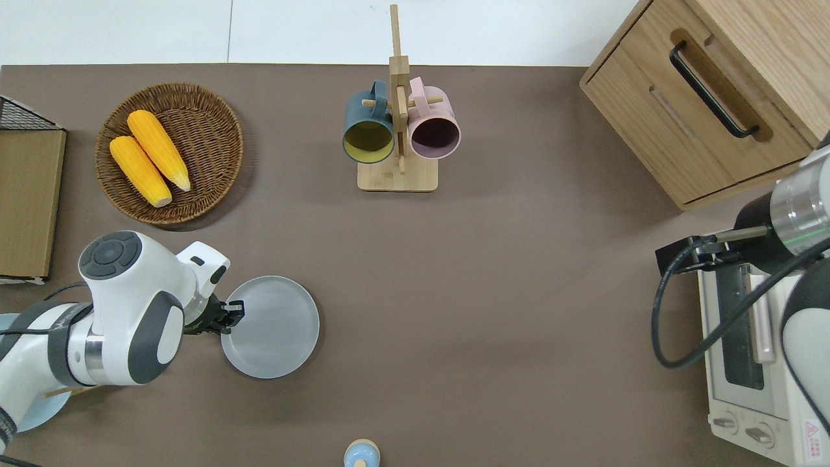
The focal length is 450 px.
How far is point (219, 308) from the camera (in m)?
0.727
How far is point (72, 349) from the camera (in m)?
0.499
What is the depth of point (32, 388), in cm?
50.3
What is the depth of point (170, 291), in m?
0.572
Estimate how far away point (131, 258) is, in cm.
51.3
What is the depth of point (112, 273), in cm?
50.1
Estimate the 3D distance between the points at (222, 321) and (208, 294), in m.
0.133
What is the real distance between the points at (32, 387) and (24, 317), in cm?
7.9
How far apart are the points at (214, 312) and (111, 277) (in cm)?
22.2
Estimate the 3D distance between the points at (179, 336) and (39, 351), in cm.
13.7
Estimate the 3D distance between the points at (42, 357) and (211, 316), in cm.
22.6
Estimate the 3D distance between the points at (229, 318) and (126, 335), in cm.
29.0
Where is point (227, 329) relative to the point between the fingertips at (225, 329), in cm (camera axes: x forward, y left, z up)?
-2.4, -1.5, 0.5
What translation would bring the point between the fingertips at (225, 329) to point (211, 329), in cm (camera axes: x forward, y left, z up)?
-5.0, 0.3, 1.1
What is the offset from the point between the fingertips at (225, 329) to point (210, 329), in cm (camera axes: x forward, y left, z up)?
-5.4, 0.3, 1.0
